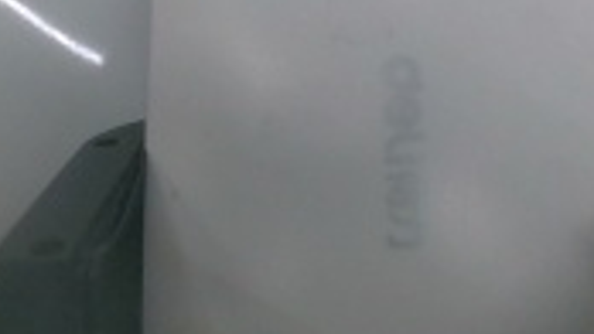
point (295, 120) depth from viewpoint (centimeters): 8.5
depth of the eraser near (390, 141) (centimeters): 8.4
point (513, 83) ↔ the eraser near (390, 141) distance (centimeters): 1.6
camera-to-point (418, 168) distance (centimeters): 8.4
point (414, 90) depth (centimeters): 8.5
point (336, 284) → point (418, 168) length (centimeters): 1.6
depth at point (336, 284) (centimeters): 8.3
